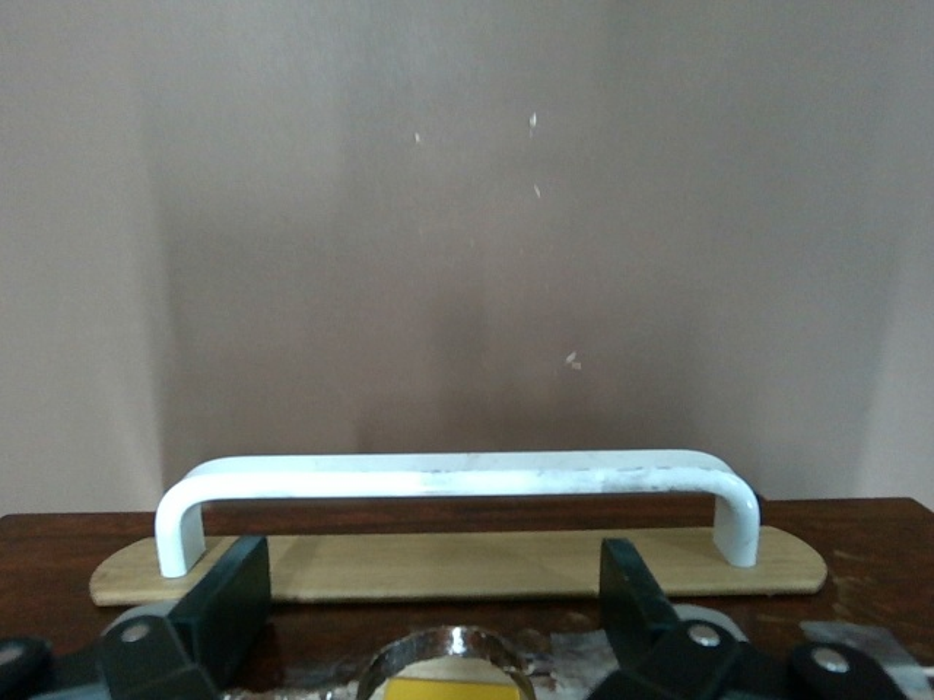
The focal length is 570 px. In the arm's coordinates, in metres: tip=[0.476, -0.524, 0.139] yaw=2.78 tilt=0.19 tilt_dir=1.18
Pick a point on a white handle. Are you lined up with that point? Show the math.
White handle: at (607, 470)
Going straight down, the gripper lands at: (453, 394)
Offset right in the image ≈ 0.050 m
Offset up in the image ≈ 0.028 m, after correcting for the viewing angle (in raw pixels, the point is below the landing spot)
Image right, in the arm's axes = (cos(yaw), sin(yaw)) = (cos(2.78), sin(2.78)) = (-0.935, 0.354)
Image up, in the arm's axes = (-sin(yaw), cos(yaw)) = (-0.354, -0.935)
Move = offset right × image right + offset up × image up = 0.050 × (-0.935, 0.354) + 0.028 × (-0.354, -0.935) = (-0.057, -0.008) m
Target = tip + move = (0.476, -0.524) + (-0.057, -0.008) = (0.419, -0.532) m
Length of the move = √((-0.057)² + (-0.008)²) = 0.058 m
Lined up (within 0.02 m)? 0.058 ≥ 0.02, so no
